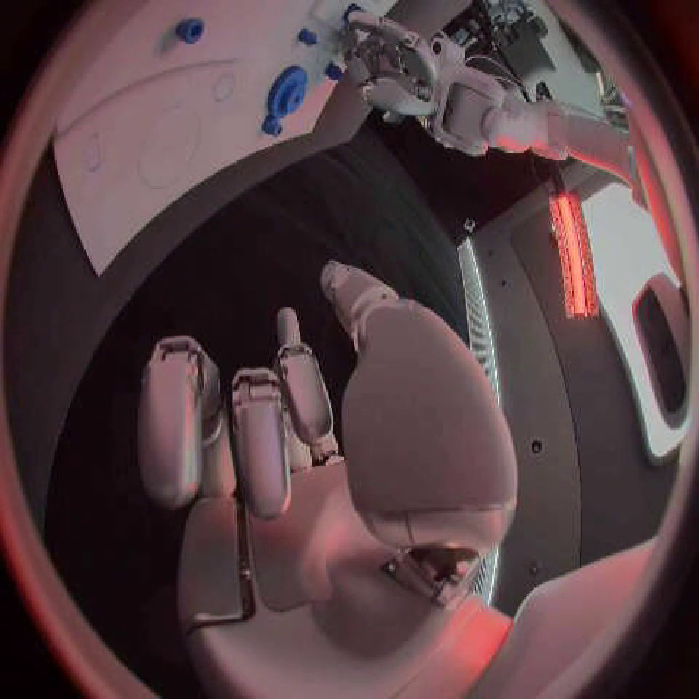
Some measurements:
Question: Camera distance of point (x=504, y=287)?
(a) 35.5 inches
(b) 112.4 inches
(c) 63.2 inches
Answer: (c) 63.2 inches

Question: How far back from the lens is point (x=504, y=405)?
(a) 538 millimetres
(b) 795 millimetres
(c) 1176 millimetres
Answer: (c) 1176 millimetres

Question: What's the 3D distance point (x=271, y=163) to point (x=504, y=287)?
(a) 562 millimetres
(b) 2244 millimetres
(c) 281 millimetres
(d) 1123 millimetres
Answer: (b) 2244 millimetres

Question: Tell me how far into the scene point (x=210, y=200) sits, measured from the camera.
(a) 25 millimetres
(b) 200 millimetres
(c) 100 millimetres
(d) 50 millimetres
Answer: (b) 200 millimetres

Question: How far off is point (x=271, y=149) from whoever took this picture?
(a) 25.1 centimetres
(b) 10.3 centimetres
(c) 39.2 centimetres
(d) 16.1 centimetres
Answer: (a) 25.1 centimetres

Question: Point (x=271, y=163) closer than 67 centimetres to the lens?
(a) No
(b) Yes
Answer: (b) Yes

